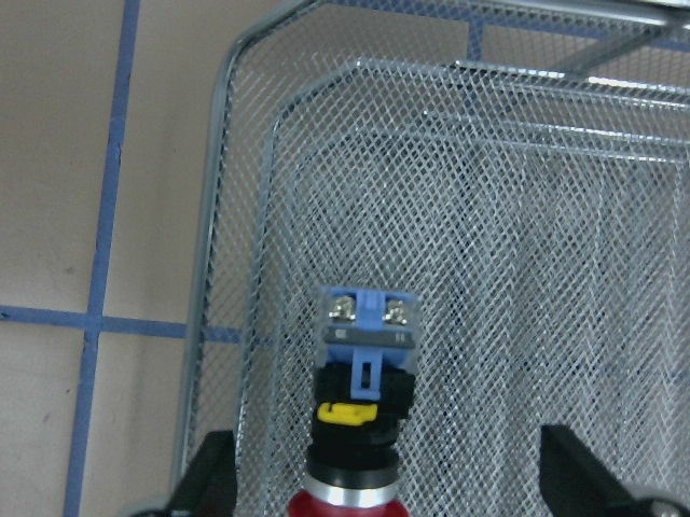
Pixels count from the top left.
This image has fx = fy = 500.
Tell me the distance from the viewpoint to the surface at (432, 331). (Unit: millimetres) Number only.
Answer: 306
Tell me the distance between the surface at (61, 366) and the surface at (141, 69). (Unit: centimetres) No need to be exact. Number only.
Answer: 20
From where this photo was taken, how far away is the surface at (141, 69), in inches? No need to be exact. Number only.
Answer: 13
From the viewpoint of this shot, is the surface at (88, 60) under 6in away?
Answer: no
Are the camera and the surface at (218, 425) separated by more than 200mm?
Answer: yes
